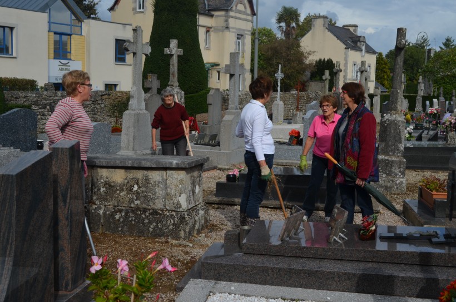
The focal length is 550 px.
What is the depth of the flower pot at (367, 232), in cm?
471.1
